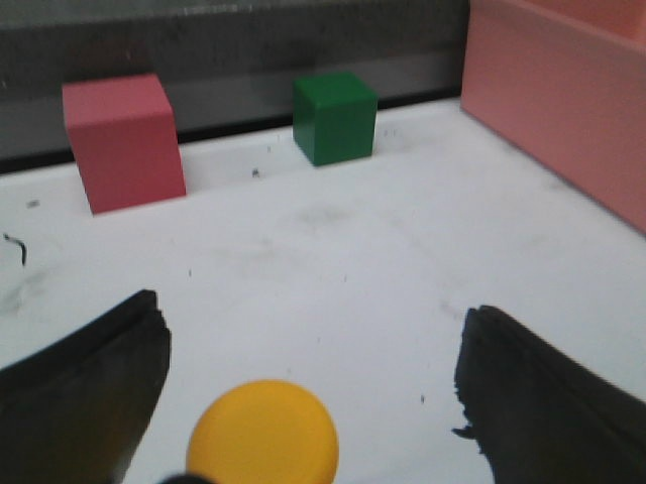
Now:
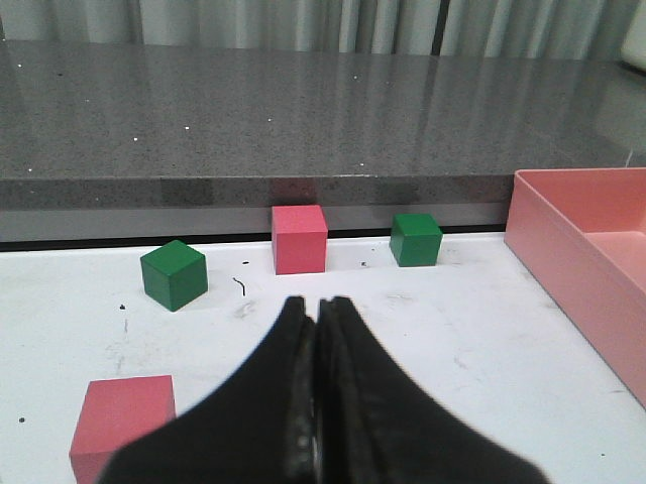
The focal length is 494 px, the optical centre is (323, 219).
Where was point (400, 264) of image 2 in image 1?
[316, 164]
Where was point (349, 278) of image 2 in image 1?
[234, 200]
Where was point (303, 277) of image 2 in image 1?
[146, 212]
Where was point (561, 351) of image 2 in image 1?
[604, 253]
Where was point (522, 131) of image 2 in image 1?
out of view
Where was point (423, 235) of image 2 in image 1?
[347, 102]
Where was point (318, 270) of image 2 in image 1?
[173, 194]
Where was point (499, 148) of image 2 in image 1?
out of view
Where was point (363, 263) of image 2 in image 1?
[255, 172]
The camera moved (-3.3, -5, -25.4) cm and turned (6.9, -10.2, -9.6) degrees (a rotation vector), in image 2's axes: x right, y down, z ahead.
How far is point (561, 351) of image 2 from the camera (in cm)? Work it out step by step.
In image 1: (604, 253)
Lens distortion: small
Corrected for the turn = (604, 253) rotated by (-6.9, 10.2, 9.6) degrees = (726, 384)
Parallax in x = 726 − 561 = 165 px
Pixels from centre = 726 − 323 = 403 px
Depth = (focal length × move right − pixels from centre × move ahead) / parallax = (494 × (-3.3) − 403 × (-25.4)) / 165 = (-1630.2 − (-10236.2)) / 165 = 8606 / 165 = 52.2 cm
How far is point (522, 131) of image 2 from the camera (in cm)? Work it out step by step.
In image 1: out of view, so can't triangulate
Depth ≈ 80.3 cm
